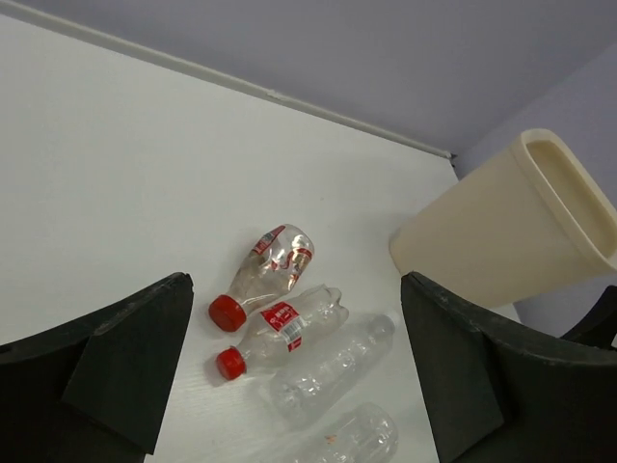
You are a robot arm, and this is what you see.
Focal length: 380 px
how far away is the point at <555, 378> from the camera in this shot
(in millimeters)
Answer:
56 millimeters.
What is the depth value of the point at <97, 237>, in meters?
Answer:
It's roughly 0.386 meters from the lens.
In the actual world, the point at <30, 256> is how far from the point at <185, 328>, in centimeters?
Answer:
~29.1 centimeters
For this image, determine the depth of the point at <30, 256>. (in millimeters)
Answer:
Looks like 344 millimeters.
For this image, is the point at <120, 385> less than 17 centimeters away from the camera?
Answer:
Yes
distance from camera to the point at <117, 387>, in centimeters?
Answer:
Its depth is about 9.3 centimeters.
